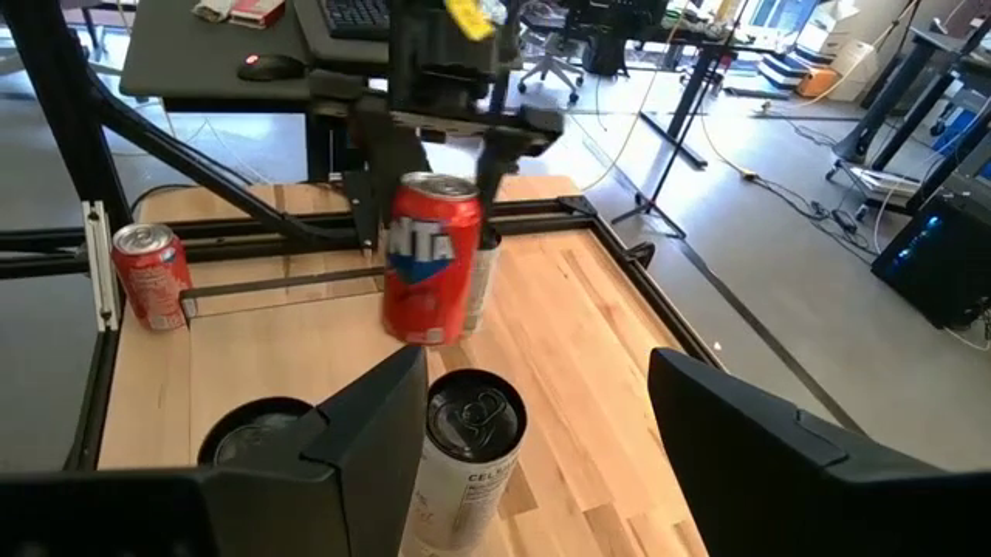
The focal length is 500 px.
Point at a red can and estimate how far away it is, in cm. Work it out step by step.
Position in the image: (435, 226)
Opposite edges: (388, 253), (471, 266)
Size in the image = √((471 - 388)² + (266 - 253)²) = 84 px
True size ≈ 5.8 cm
Depth = focal length · true size / size in the image = 500 · 5.8 / 84 = 34.5 cm
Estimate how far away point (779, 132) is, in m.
4.220
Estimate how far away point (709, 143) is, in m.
3.763
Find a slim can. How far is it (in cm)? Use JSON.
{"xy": [476, 410], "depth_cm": 25.7}
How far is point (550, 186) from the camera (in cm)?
103.1
